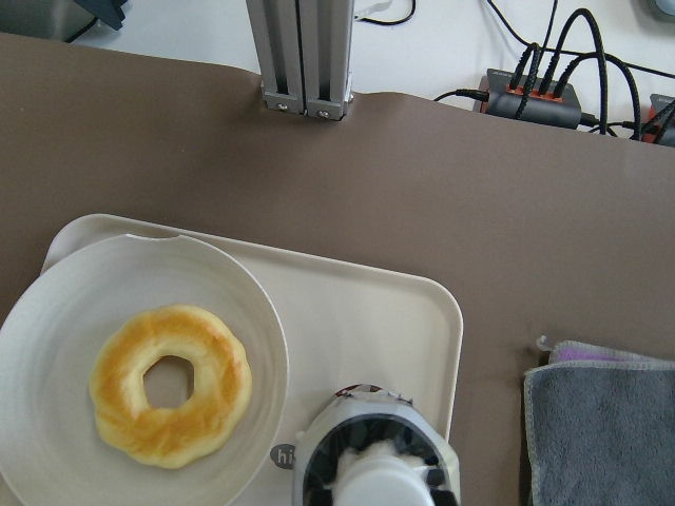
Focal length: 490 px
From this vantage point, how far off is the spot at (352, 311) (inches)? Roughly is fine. 14 inches.
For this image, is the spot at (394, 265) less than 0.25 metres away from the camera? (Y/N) N.
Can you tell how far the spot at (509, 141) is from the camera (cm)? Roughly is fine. 40 centimetres.
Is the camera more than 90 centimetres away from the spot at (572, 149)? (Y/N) N.
